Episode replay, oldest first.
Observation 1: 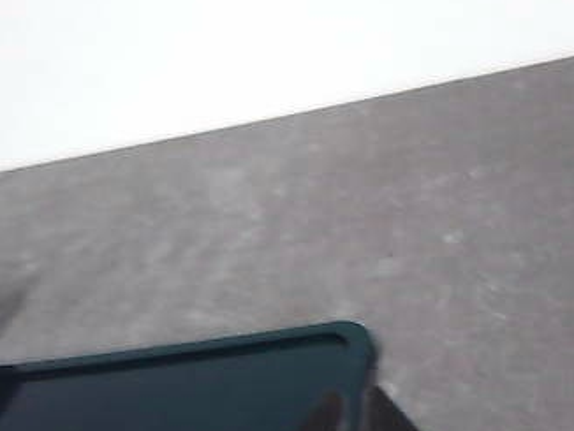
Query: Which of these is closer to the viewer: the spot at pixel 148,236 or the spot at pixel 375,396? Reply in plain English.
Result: The spot at pixel 375,396 is nearer.
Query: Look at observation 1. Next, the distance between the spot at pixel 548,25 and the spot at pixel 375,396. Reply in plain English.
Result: Approximately 24.5 inches.
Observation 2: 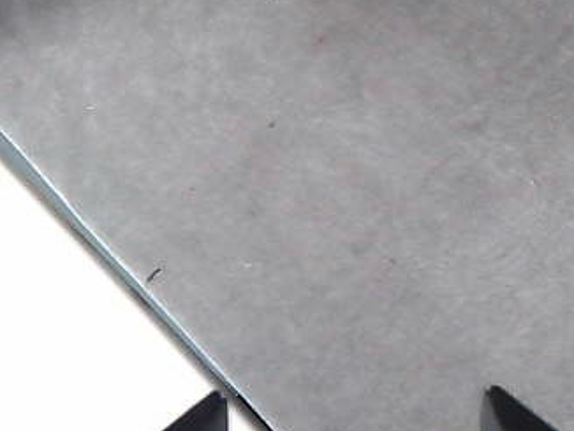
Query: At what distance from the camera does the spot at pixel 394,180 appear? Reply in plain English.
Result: Looks like 13.8 inches.
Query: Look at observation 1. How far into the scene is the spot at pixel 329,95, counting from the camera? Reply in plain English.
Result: Its depth is about 29.1 inches.
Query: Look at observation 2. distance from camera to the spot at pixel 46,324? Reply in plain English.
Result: About 15.7 inches from the camera.
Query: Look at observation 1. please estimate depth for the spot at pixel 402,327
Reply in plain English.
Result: Around 16.6 inches.
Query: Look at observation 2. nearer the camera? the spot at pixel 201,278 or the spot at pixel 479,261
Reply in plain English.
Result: the spot at pixel 479,261
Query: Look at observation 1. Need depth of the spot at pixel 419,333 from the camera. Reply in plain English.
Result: About 16.2 inches.
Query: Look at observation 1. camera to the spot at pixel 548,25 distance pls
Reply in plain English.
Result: Around 26.4 inches.
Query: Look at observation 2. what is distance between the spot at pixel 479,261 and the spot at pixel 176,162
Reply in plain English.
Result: Just about 6.4 inches.
